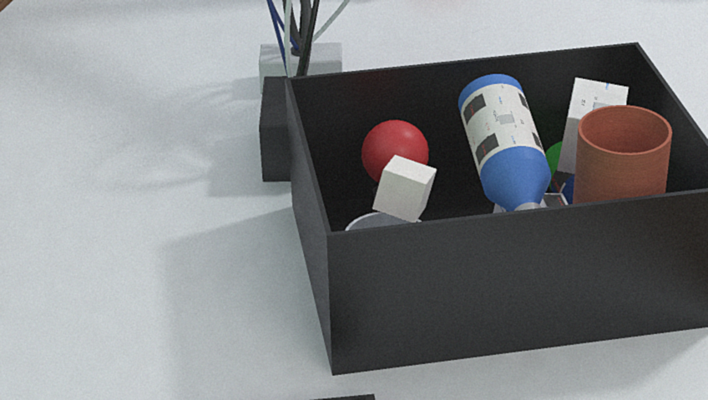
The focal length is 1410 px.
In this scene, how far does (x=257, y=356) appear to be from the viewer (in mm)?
1408

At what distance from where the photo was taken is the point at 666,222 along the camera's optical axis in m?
1.344

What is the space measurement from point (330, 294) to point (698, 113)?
673 millimetres

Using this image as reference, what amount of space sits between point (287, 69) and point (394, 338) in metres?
0.414

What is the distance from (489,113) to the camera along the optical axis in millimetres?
1440

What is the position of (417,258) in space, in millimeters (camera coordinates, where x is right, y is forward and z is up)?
(59, 1317, -55)

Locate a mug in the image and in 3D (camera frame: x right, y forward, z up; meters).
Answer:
(620, 168), at (0.256, 1.347, 0.030)

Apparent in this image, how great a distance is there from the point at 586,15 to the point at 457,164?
0.489m

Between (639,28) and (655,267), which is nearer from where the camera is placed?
(655,267)

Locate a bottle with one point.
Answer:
(504, 142)

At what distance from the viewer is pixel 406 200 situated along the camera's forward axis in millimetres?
1391

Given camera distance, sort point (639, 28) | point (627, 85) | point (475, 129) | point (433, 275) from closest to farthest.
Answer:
point (433, 275) < point (475, 129) < point (627, 85) < point (639, 28)

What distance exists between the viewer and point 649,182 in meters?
1.361

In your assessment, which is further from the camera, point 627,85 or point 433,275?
point 627,85

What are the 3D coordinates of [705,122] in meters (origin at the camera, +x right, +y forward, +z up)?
(0.440, 1.759, 0.098)

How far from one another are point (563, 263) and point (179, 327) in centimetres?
40.0

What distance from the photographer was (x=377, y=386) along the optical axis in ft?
4.485

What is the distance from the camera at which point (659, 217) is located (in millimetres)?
1338

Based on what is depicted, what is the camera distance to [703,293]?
4.602ft
